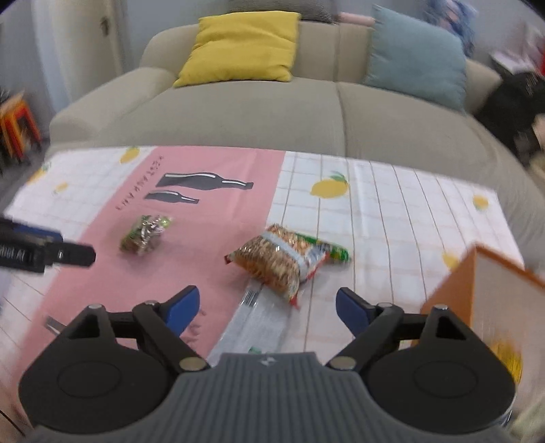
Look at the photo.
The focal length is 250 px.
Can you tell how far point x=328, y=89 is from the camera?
0.775 m
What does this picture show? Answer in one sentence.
A black two-fingered gripper is held over a table with a pink and white covering and a few small packets on it, with a pale sofa with yellow and blue-grey cushions behind.
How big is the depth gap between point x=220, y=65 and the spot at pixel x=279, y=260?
0.529 m
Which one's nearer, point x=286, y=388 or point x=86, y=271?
point x=286, y=388
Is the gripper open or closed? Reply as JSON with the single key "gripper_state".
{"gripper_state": "open"}
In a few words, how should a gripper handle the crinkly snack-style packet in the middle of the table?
Grip gently to avoid crushing it.
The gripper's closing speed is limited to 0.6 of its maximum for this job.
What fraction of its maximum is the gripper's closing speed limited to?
The closing speed is limited to 0.6 of its maximum.
